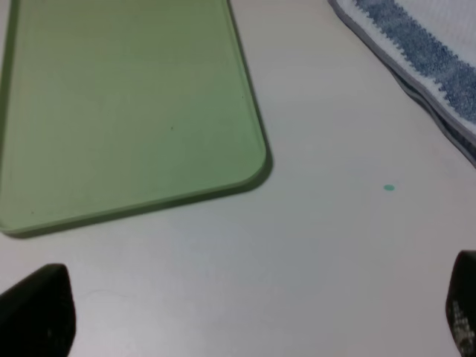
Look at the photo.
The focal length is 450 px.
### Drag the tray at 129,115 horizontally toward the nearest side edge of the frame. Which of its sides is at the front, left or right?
Left

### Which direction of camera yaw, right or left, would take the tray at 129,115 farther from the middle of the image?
Right

